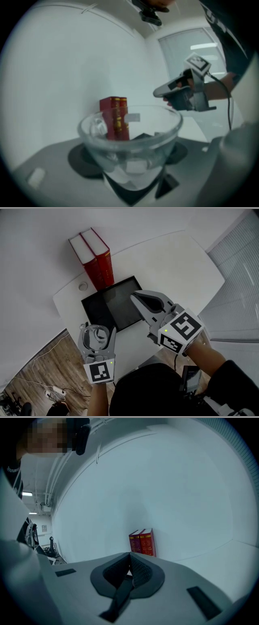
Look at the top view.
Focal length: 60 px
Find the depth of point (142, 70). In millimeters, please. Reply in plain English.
The range from the camera to point (142, 70) is 755 millimeters.
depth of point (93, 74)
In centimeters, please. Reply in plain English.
Seen from the camera, point (93, 74) lies at a depth of 34.5 centimeters.
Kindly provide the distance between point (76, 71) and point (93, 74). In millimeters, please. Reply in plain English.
The actual distance between point (76, 71) and point (93, 74) is close to 107 millimeters.
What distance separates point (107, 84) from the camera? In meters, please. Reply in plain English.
Point (107, 84) is at a depth of 0.416 meters.
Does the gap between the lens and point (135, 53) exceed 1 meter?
no
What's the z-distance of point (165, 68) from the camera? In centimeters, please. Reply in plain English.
Point (165, 68) has a depth from the camera of 92.8 centimeters.
